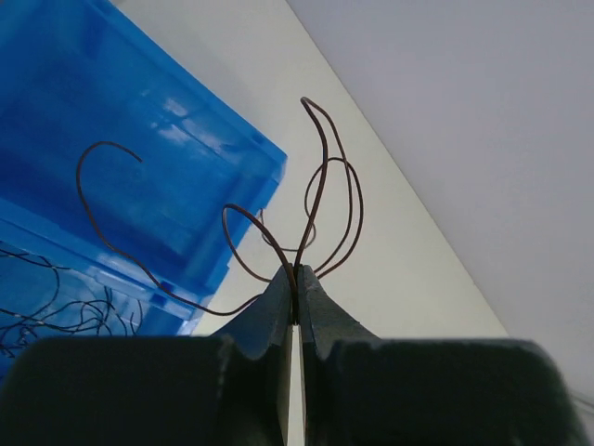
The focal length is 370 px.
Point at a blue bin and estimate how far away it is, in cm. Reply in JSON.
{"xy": [85, 79], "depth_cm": 31.9}
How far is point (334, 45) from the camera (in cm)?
42.9
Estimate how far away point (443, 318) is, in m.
0.658
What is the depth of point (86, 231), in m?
0.325
